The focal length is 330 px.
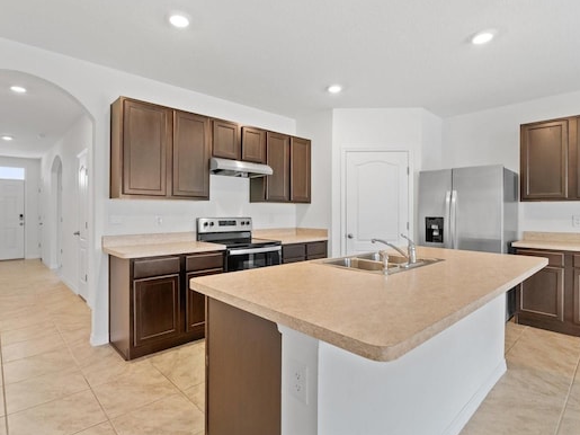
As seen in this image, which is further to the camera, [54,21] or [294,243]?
[294,243]

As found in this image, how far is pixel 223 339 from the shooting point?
1.46 metres

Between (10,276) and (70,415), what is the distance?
5133 millimetres

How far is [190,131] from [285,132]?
175 cm

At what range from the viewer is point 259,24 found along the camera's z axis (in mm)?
2314

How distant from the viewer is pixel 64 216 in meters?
5.39

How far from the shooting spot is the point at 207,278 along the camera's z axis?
1.53m

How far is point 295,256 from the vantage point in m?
4.02

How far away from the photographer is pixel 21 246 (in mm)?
7510

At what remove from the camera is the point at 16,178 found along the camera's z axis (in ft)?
24.3

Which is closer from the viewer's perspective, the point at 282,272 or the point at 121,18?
the point at 282,272

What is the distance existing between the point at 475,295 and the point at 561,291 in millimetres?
2924

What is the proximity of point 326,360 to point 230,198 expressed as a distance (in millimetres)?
3146

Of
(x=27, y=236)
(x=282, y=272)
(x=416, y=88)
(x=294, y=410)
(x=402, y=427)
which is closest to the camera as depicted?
(x=294, y=410)

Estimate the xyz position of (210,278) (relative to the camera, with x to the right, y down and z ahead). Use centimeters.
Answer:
(-38, 29, 153)

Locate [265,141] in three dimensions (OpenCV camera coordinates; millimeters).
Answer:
(-311, -941, 4018)

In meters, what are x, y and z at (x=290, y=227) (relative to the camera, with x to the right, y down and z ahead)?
(-0.01, 0.14, 4.77)

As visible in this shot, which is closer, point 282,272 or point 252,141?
point 282,272

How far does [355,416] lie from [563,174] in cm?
369

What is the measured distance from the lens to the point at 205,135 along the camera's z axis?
3.38 metres

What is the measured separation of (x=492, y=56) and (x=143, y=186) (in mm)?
3274

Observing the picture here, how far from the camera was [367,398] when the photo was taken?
48.7 inches

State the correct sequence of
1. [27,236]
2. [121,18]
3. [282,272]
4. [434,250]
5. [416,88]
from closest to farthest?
1. [282,272]
2. [121,18]
3. [434,250]
4. [416,88]
5. [27,236]
